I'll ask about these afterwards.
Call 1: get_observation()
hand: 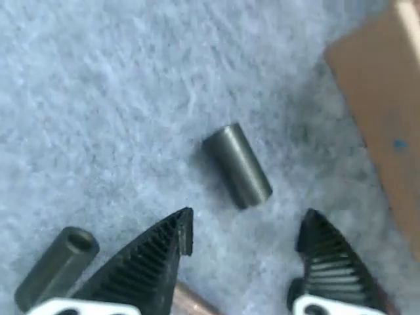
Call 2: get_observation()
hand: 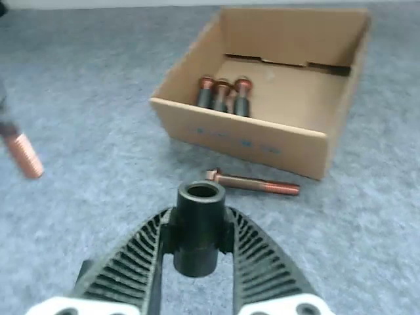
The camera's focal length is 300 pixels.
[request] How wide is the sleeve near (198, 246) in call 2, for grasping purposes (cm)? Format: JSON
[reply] {"value_cm": 2.1}
